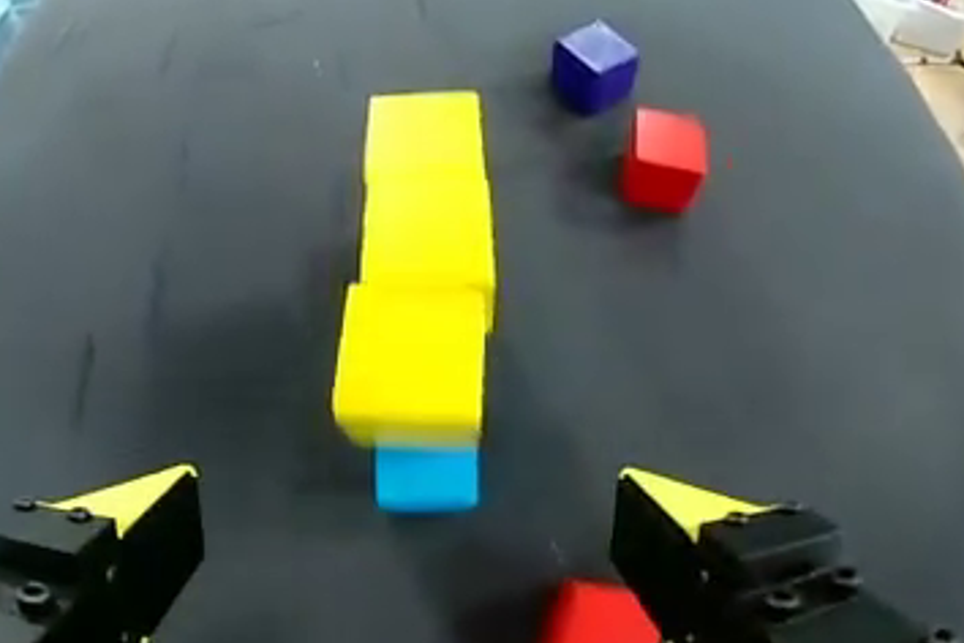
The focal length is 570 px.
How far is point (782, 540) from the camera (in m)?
0.061
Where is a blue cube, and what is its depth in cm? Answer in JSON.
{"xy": [592, 58], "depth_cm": 24.3}
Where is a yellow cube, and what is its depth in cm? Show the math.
Location: (412, 358)
Edges: (337, 362), (484, 370)
Size in pixels = sqrt((484 - 337)^2 + (370 - 362)^2) = 147 px
Actual size ≈ 3.1 cm
Distance from the camera = focal length * actual size / size in pixels = 570 * 3.1 / 147 = 12.0 cm
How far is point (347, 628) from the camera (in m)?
0.167
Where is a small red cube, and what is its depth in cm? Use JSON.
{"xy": [600, 636], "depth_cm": 13.5}
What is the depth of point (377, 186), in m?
0.142
